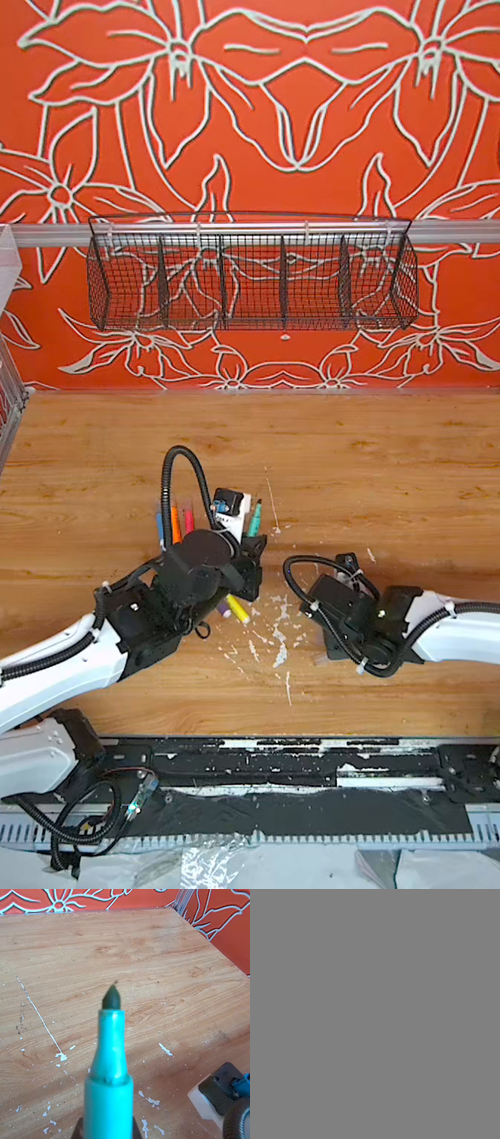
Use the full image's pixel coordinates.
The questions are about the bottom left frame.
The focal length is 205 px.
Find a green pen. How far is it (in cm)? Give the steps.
Pixel: (109, 1057)
Edge pixels: (84, 1091), (132, 1092)
Span in the image = √((132 − 84)² + (1092 − 1091)²) = 48 px
Real span ≈ 1.4 cm
Distance = focal length × real span / span in the image = 205 × 1.4 / 48 = 6.0 cm
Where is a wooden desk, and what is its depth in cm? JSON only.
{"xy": [89, 946], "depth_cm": 47.6}
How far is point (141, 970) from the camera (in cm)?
46.5
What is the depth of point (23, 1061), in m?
0.285
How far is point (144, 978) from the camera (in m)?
0.452
